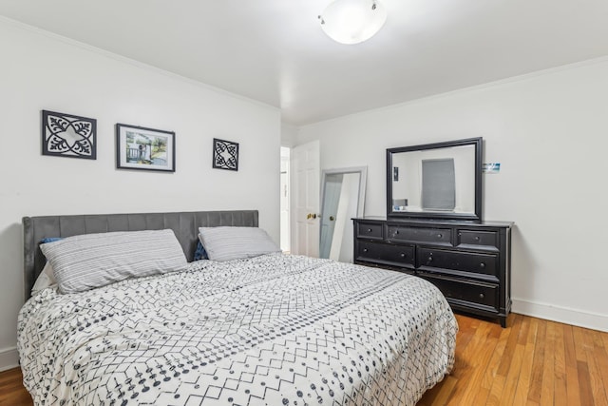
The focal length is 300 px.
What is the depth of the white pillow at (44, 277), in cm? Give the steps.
Opposite edges: (50, 265), (32, 296)
Physical size ≈ 23.2 cm
Apparent size = √((50 − 32)² + (296 − 265)²) = 36 px
Depth = focal length × physical size / apparent size = 300 × 23.2 / 36 = 193.3 cm
